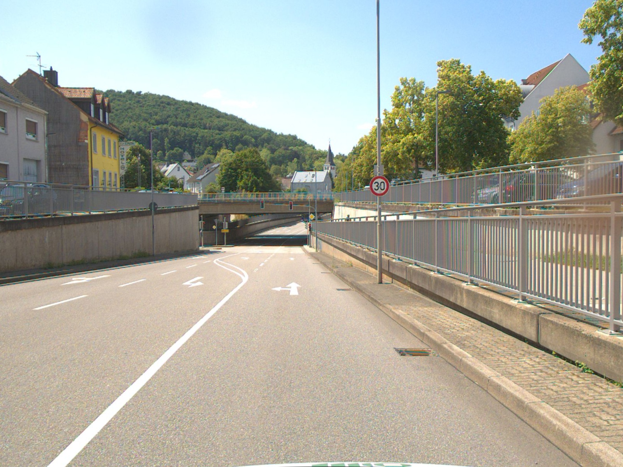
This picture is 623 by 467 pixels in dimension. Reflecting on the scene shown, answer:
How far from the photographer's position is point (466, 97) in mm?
31446

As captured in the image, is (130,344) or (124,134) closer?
(130,344)

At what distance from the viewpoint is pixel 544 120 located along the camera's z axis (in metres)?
51.5

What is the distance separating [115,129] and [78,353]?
6210 centimetres

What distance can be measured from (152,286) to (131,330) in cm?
917

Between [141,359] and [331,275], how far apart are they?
57.7 feet

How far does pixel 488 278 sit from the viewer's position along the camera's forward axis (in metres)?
10.0

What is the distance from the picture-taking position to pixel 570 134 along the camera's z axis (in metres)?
50.1

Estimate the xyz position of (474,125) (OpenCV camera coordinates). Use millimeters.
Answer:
(8416, -5357, 32318)

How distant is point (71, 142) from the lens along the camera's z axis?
184 feet

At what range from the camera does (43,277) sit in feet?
71.7

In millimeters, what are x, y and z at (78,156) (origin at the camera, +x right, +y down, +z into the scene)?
(-20620, -6473, 56148)

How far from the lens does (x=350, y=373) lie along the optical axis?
7.16m

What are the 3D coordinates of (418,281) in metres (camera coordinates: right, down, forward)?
(2.51, 1.06, 14.62)

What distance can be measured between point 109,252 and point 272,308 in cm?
2232

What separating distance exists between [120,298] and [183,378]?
8917mm

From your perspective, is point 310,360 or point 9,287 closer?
point 310,360

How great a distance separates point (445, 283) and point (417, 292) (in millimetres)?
3312

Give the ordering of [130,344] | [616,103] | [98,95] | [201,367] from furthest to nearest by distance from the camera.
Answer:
[98,95], [616,103], [130,344], [201,367]

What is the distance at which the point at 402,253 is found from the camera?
17.6m

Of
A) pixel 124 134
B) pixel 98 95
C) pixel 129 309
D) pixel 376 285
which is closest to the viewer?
pixel 129 309

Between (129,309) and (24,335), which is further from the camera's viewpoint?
(129,309)

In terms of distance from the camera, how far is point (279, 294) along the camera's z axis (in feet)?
54.8
